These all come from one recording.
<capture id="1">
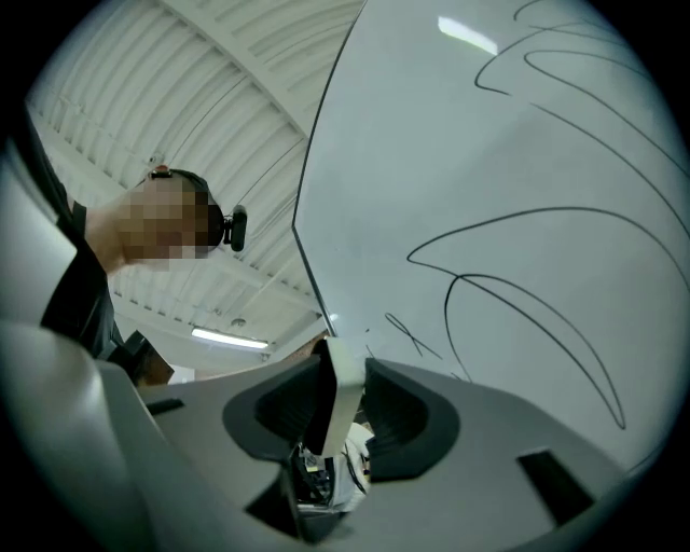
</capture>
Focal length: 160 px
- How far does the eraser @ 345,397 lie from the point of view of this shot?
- 0.3 feet.
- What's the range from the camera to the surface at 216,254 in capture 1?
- 4.9 feet.
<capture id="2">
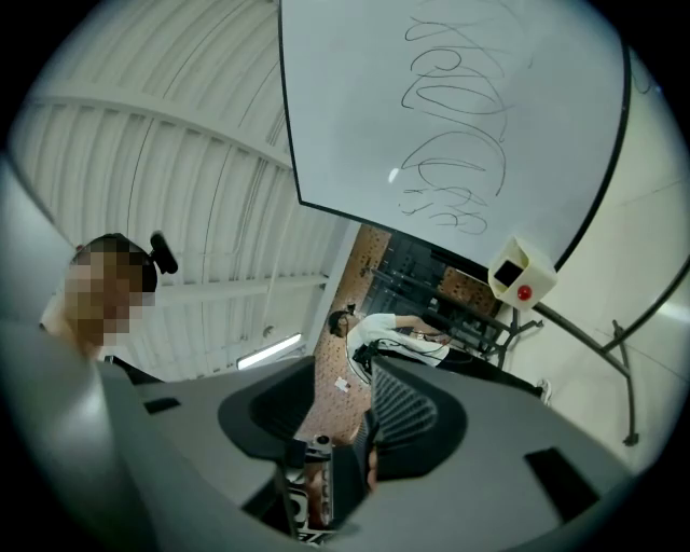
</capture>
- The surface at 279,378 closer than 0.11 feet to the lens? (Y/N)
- N.
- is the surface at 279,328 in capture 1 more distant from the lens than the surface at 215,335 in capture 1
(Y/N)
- Y.
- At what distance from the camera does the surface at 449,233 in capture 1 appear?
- 0.3 feet.
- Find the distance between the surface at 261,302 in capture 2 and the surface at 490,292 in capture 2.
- 11.5 feet.
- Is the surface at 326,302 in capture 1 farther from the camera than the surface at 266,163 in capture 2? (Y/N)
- N.
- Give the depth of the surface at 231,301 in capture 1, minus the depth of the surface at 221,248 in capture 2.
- 2.0 feet.
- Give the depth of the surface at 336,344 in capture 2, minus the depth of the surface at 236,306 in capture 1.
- 3.2 feet.
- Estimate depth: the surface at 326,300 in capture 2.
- 10.7 feet.
